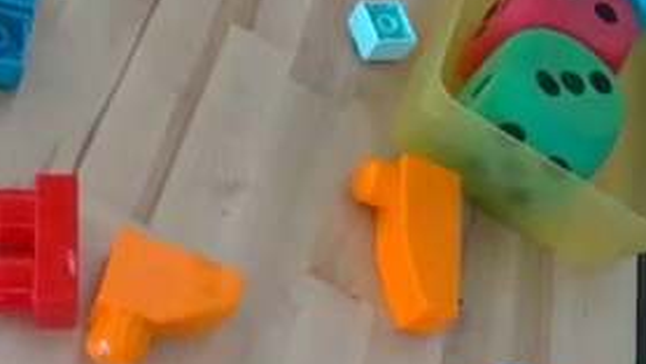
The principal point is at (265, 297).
Question: Compute the position of the green die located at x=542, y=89 relative to the camera in cm. Axis convention: x right, y up, z backward.
Answer: [15.7, 11.7, -42.6]

